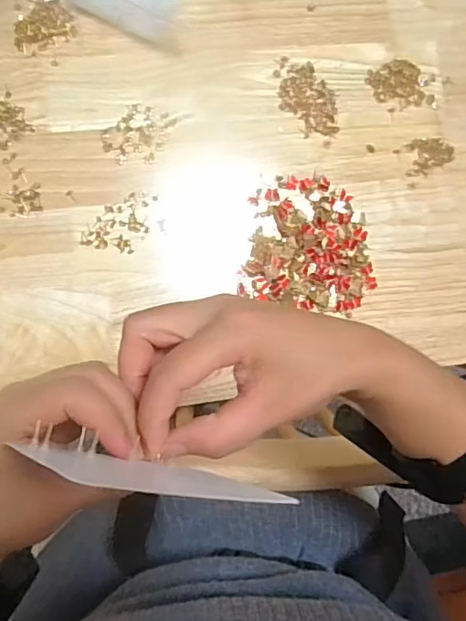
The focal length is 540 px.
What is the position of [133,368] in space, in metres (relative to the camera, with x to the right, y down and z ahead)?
(-0.048, 0.028, 0.259)

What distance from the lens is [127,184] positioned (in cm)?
55.7

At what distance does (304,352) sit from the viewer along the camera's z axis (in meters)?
0.259

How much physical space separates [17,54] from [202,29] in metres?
0.194

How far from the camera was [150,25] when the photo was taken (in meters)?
0.551

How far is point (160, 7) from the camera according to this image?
54.5 cm

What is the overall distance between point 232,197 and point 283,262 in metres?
0.089

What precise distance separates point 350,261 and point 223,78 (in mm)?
241

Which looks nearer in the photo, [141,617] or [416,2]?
[141,617]

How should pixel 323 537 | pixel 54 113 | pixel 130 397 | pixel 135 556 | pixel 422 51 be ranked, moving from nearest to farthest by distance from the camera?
pixel 130 397, pixel 135 556, pixel 323 537, pixel 54 113, pixel 422 51

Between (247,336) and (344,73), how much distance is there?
0.473m

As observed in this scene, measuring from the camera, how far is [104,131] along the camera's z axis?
0.556 m

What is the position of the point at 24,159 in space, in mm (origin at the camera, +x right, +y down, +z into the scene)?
(-214, -155, 541)

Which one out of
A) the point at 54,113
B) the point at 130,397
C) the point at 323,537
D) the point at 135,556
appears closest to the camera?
the point at 130,397

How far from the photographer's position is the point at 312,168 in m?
0.593

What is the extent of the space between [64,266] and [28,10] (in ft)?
0.874

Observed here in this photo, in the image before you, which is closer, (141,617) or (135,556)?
(141,617)

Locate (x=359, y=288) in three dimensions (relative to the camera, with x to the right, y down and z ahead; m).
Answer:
(0.140, -0.025, 0.599)

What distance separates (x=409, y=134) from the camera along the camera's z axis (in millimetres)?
616

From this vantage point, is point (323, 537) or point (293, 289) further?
point (293, 289)

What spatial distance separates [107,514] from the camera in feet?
1.414

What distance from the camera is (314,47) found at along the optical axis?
1.982ft

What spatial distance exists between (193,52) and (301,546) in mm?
491
